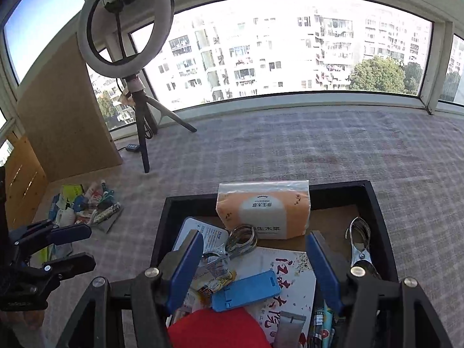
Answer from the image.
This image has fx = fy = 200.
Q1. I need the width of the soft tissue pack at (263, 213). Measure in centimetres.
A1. 10.7

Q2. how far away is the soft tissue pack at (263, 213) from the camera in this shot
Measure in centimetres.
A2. 21.8

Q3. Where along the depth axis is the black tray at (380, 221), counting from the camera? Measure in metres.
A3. 0.218

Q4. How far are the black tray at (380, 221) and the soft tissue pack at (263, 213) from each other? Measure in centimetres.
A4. 15.7

